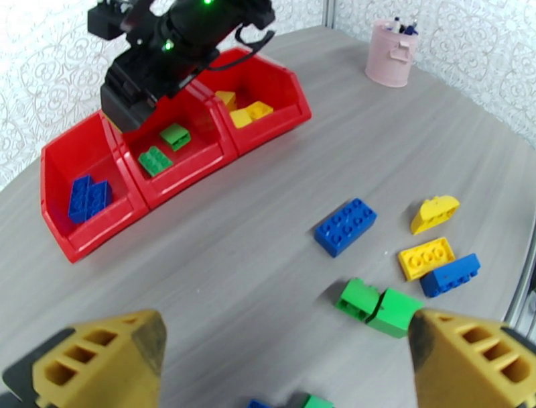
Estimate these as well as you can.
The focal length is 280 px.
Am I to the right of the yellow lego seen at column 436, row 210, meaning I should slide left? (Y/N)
N

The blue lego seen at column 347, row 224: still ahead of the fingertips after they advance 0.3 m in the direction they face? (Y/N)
N

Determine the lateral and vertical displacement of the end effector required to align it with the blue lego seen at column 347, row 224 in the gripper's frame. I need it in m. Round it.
0.07 right, then 0.07 down

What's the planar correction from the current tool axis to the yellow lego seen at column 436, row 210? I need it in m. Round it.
0.17 right, then 0.06 down

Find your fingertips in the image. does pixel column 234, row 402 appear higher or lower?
lower

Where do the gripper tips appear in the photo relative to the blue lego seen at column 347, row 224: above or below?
below

